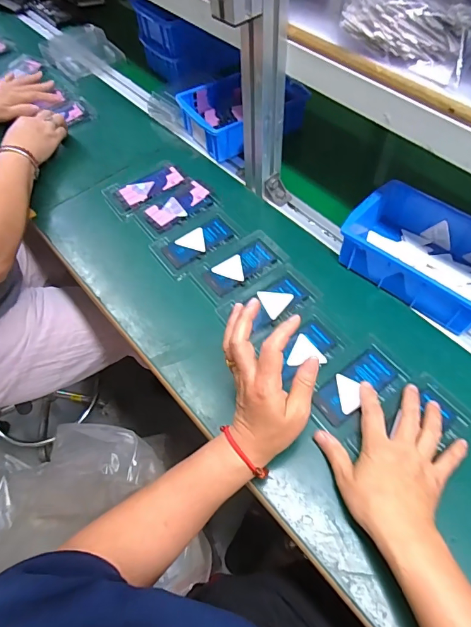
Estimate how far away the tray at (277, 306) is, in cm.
53.1
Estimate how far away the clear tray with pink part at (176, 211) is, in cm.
62.8
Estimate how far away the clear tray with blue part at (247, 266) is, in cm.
56.6
